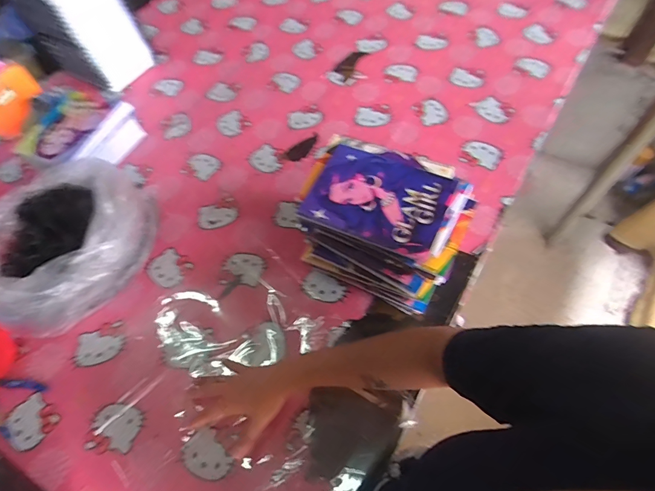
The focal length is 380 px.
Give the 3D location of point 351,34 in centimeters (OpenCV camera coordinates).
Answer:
(6.7, -59.8, 110.8)

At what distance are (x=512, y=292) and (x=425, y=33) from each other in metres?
1.137

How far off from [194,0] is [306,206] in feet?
3.692

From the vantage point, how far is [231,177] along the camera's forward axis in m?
0.836

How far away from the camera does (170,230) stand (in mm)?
772

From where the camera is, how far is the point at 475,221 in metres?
0.719

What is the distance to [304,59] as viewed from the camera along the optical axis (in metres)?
1.050

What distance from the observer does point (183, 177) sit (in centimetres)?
84.2

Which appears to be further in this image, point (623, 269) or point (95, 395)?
point (623, 269)

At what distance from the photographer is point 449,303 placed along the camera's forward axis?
643mm

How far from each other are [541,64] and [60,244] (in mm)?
1132

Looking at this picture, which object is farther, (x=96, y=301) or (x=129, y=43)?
(x=129, y=43)

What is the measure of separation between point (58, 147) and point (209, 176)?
0.323 meters

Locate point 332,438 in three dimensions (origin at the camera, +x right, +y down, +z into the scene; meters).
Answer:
(0.007, 0.287, 0.553)

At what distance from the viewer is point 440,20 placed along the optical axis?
108.1 centimetres

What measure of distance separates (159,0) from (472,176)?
1.184m

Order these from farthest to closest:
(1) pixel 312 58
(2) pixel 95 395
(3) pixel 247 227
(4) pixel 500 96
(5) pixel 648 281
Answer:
1. (5) pixel 648 281
2. (1) pixel 312 58
3. (4) pixel 500 96
4. (3) pixel 247 227
5. (2) pixel 95 395

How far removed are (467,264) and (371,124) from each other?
415 mm

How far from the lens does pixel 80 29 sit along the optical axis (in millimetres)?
899

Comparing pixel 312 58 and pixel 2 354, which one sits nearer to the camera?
pixel 2 354

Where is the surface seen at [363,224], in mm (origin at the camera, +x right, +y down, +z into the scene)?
(50, -29, 535)

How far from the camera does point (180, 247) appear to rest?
749 mm

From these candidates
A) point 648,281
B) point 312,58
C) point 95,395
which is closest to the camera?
point 95,395
